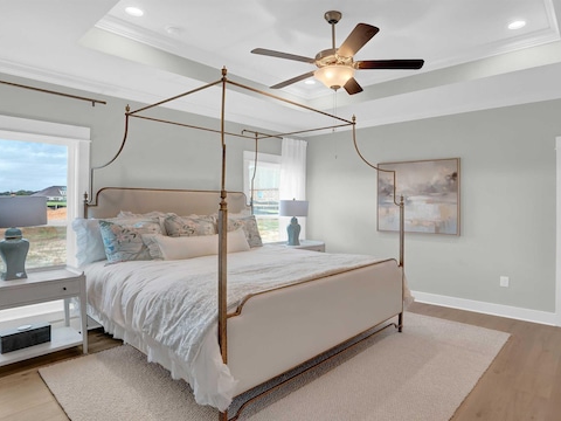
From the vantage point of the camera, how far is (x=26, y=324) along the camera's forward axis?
352 centimetres

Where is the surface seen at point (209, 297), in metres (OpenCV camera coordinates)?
(-0.40, 0.50, 2.15)

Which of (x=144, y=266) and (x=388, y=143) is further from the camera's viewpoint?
(x=388, y=143)

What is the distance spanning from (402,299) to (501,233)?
1546mm

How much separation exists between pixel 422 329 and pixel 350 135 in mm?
2996

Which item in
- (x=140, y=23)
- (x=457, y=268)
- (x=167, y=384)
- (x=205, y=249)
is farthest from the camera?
(x=457, y=268)

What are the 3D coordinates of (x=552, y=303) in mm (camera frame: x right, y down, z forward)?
(2898, 991, 3665)

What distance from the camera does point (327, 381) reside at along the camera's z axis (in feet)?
8.38

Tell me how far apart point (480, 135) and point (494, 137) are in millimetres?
159

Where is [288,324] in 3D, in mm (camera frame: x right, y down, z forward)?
(54, 724, 2320)

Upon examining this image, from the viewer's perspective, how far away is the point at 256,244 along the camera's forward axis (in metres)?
4.36

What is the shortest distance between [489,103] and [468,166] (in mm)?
750

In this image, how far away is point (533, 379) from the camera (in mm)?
2519

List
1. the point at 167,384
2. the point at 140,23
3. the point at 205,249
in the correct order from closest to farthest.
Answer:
the point at 167,384 → the point at 140,23 → the point at 205,249

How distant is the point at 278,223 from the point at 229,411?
12.1 ft

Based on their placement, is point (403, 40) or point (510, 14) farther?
point (403, 40)

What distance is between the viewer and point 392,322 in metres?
3.79

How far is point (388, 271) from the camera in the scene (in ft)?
10.9

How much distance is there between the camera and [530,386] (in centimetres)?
242

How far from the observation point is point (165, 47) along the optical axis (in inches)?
133

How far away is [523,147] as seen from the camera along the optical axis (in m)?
3.83

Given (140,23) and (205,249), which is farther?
(205,249)

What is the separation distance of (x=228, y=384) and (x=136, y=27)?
9.22ft
